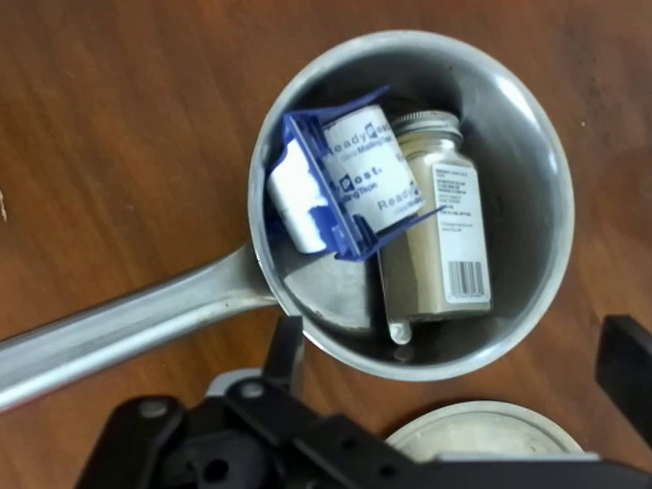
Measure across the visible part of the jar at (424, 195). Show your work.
True span: about 10.4 cm
Opposite edges: (415, 113), (440, 319)
Span in pixels = sqrt((440 - 415)^2 + (319 - 113)^2) = 208 px
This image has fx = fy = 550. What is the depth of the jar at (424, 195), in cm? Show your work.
Depth = focal length * true span / span in pixels = 550 * 10.4 / 208 = 27.5 cm
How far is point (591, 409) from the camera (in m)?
0.354
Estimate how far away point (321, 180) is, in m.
0.218
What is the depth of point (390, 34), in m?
0.238
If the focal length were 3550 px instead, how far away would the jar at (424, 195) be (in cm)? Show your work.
Depth = focal length * true span / span in pixels = 3550 * 10.4 / 208 = 177.5 cm
